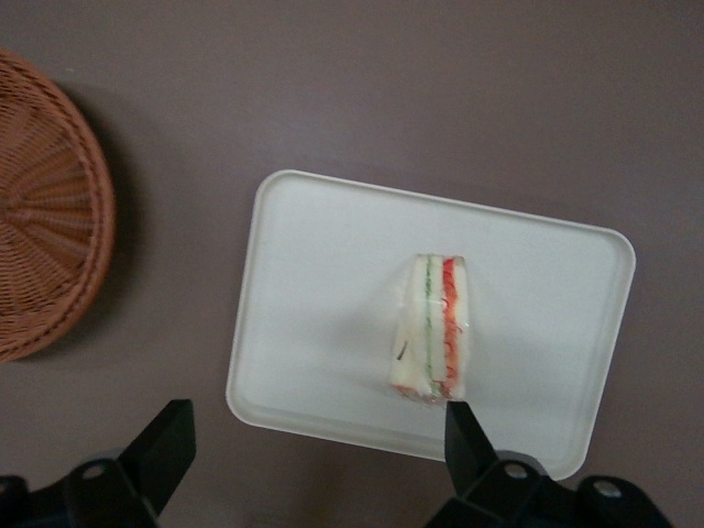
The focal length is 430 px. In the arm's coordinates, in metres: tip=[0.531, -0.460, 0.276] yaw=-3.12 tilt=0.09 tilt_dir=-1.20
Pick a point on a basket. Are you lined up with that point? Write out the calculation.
Basket: at (57, 200)
Spot straight below the gripper: (350, 300)
Gap right in the image ~ -0.290 m
Gap up in the image ~ 0.104 m
Image right, in the arm's axes = (cos(yaw), sin(yaw)) = (cos(-3.12), sin(-3.12)) = (-1.000, -0.022)
Image up, in the arm's axes = (-sin(yaw), cos(yaw)) = (0.022, -1.000)
Move = gap right * image right + gap up * image up = -0.290 * (-1.000, -0.022) + 0.104 * (0.022, -1.000) = (0.292, -0.098) m
Goal = tip + move = (0.531, -0.460) + (0.292, -0.098) = (0.823, -0.558) m
Length of the move = sqrt(0.292**2 + (-0.098)**2) = 0.308 m
Lined up (within 0.02 m)? 0.308 >= 0.02, so no
